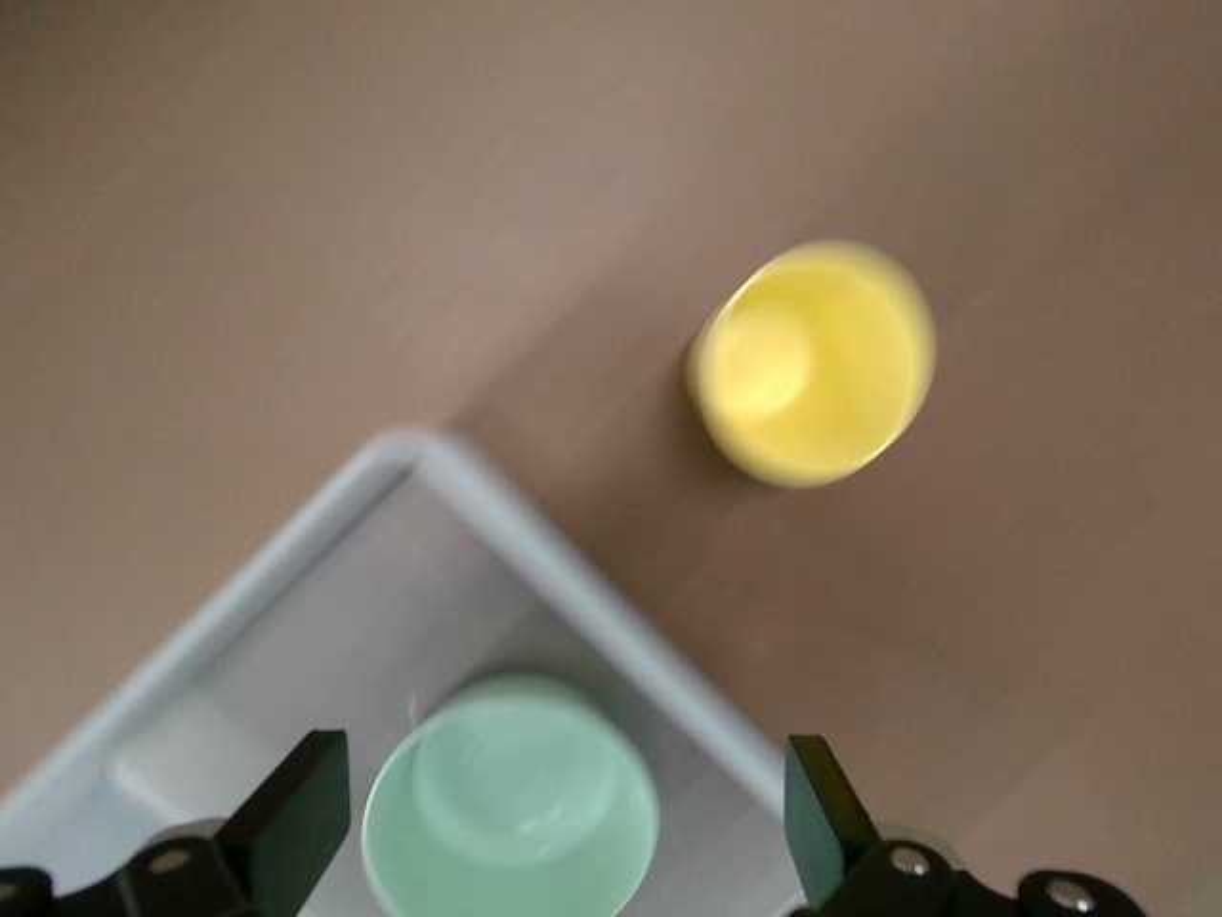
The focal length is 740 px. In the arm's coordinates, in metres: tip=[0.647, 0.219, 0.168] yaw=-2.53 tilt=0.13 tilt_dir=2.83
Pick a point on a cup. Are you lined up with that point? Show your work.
Cup: at (516, 807)
Where the gripper would land: (563, 530)
Error right in the picture ≈ -0.027 m
Error up in the picture ≈ -0.133 m
Picture right, in the arm's axes = (cos(yaw), sin(yaw)) = (cos(-2.53), sin(-2.53)) = (-0.819, -0.574)
Picture up, in the arm's axes = (-sin(yaw), cos(yaw)) = (0.574, -0.819)
Move = error right · picture right + error up · picture up = -0.027 · (-0.819, -0.574) + (-0.133) · (0.574, -0.819) = (-0.054, 0.124) m
Goal = tip + move = (0.647, 0.219) + (-0.054, 0.124) = (0.593, 0.343) m
Distance to move = √((-0.054)² + 0.124²) = 0.135 m
Lined up (within 0.02 m)? 0.135 ≥ 0.02, so no
